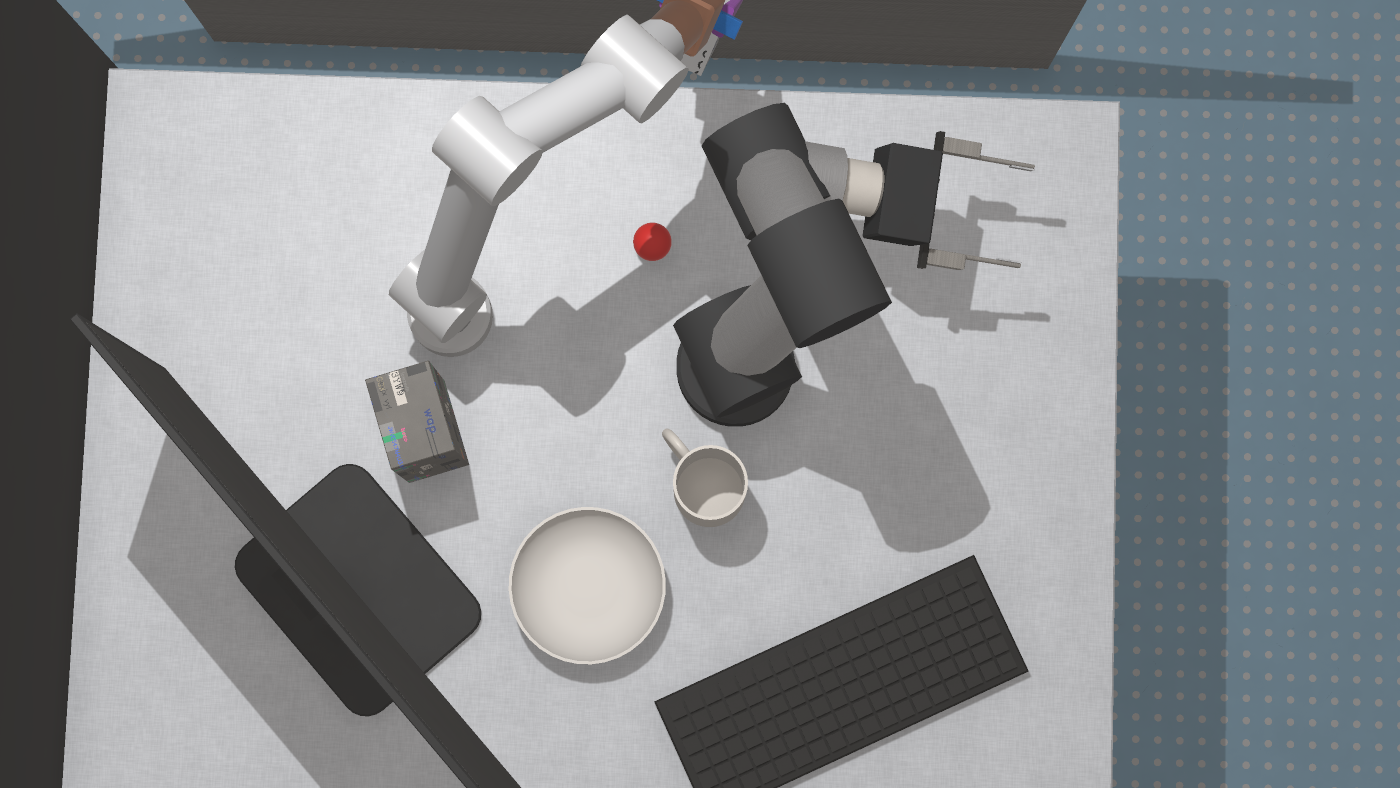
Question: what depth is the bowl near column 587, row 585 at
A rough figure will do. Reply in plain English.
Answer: Maybe 245cm.

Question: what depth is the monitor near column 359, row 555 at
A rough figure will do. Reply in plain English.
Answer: Maybe 245cm.

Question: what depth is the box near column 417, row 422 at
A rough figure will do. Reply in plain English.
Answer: Maybe 232cm.

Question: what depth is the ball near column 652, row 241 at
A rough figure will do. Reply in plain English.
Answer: Maybe 246cm.

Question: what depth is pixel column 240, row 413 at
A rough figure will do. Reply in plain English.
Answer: Maybe 248cm.

